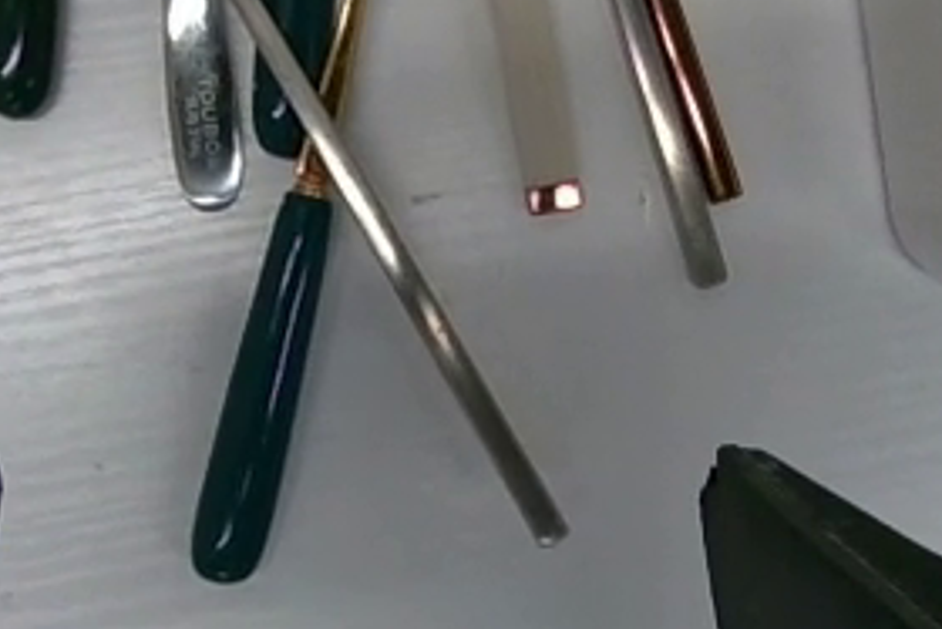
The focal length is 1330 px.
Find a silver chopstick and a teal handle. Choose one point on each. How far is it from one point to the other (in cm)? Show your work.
Silver chopstick: at (351, 183), depth ≈ 26.0 cm
Teal handle: at (247, 459), depth ≈ 26.9 cm
Gap in the image plane ≈ 5.9 cm
Depth gap = 26.9 − 26.0 = 0.9 cm
Distance = √(gap in the image plane² + depth gap²) = √(5.9² + 0.9²) = 6.0 cm
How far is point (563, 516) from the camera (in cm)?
28.4
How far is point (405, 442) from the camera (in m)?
0.281
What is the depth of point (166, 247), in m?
0.275
